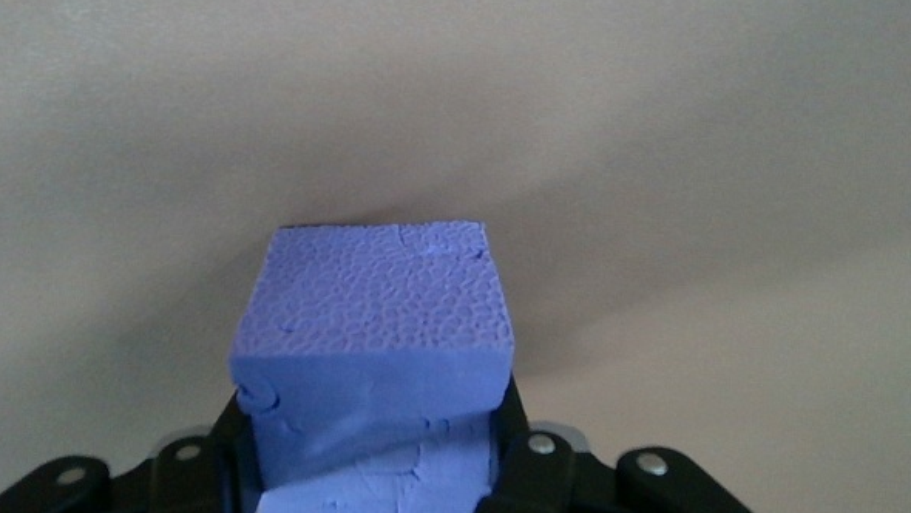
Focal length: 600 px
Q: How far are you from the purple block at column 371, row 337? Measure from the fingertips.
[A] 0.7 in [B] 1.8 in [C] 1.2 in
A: B
